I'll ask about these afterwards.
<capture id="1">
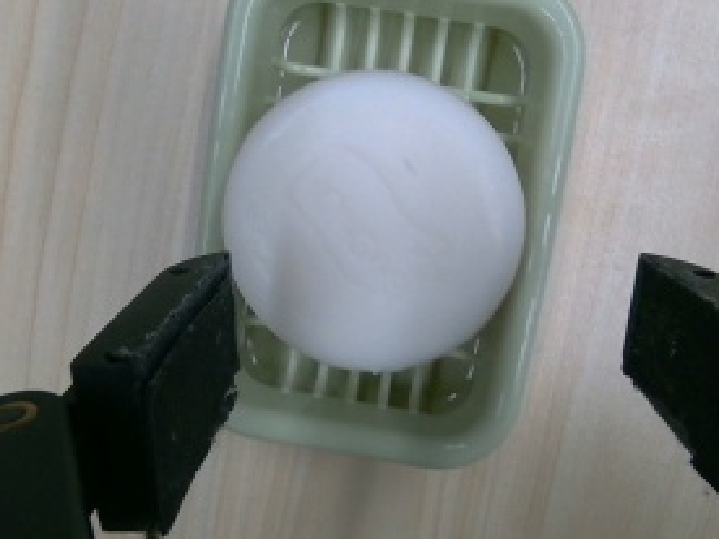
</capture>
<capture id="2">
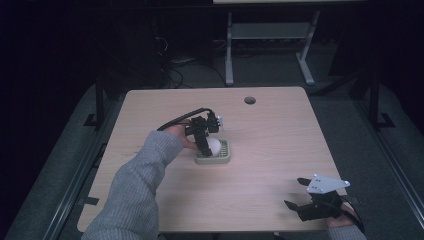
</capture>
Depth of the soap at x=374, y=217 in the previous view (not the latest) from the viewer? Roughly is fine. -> I'd say 11 centimeters.
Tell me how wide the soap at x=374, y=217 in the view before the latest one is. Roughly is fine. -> Just about 6 centimeters.
